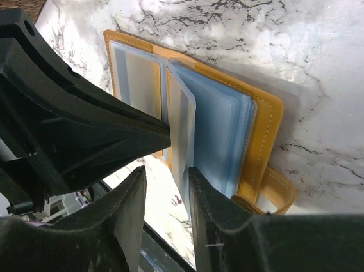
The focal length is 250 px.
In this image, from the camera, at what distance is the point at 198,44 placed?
0.146 m

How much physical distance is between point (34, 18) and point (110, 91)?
180mm

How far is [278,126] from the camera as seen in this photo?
0.118 meters

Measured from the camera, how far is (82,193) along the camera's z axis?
520 millimetres

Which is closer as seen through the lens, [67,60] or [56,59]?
[56,59]

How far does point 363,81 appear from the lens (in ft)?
0.308

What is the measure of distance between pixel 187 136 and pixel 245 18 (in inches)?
2.66

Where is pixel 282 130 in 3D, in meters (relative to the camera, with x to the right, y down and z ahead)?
(0.050, -0.003, 0.127)

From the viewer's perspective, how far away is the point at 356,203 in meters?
0.113

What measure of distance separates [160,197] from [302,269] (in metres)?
0.244

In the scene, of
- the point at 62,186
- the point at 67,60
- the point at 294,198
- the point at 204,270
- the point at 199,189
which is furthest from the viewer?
the point at 67,60

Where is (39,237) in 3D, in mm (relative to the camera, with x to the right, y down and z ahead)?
(-24, 17, 41)

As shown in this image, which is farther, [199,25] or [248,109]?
[199,25]

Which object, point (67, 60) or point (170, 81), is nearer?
point (170, 81)

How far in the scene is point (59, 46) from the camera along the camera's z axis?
31.5 cm

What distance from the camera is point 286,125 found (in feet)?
0.408

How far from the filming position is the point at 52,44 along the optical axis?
33.3cm

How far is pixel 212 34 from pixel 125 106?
72 mm

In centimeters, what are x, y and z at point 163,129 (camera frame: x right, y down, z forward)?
(-1.3, -0.4, 18.3)

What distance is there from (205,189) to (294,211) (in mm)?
69

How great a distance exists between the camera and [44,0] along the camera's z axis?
0.937 feet

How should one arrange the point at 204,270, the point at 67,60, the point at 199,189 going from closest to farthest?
1. the point at 204,270
2. the point at 199,189
3. the point at 67,60

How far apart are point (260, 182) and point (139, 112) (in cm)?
9.1
